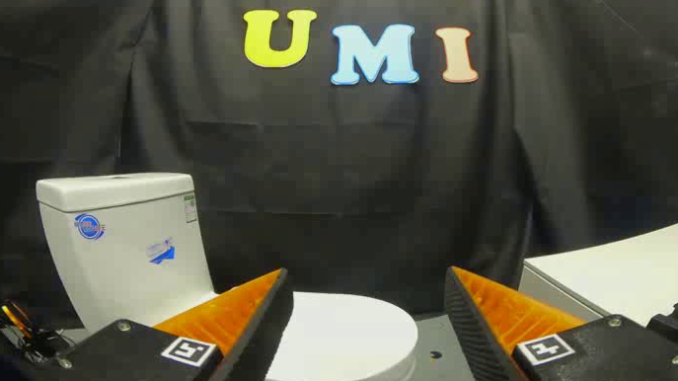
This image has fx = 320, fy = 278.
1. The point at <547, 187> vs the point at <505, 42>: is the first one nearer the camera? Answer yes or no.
yes
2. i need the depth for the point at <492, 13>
1.26 meters
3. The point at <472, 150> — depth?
1.28 meters
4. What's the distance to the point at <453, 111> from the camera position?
1.29 meters
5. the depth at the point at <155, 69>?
1.19 meters
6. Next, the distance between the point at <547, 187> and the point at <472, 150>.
0.40 meters
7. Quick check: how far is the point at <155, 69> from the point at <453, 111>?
1.36 meters
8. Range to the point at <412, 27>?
1.29 meters
